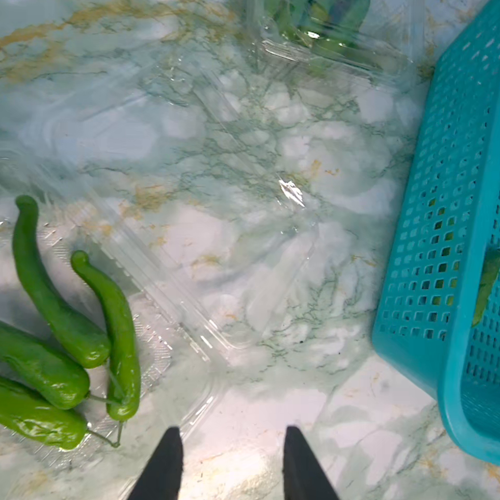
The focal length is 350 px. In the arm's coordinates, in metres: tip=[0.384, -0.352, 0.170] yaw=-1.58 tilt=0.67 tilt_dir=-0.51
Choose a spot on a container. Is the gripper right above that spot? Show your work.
Container: at (158, 333)
Where the gripper would land: (147, 354)
Gap right in the picture ≈ 0.008 m
Gap up in the picture ≈ 0.012 m
Picture right, in the arm's axes = (cos(yaw), sin(yaw)) = (cos(-1.58), sin(-1.58)) = (-0.009, -1.000)
Picture up, in the arm's axes = (-sin(yaw), cos(yaw)) = (1.000, -0.009)
Move = gap right × picture right + gap up × picture up = 0.008 × (-0.009, -1.000) + 0.012 × (1.000, -0.009) = (0.012, -0.008) m
New position = tip + move = (0.384, -0.352) + (0.012, -0.008) = (0.396, -0.360) m
Distance to move = √(0.012² + (-0.008)²) = 0.014 m
Lined up (within 0.02 m)? 0.014 < 0.02, so yes
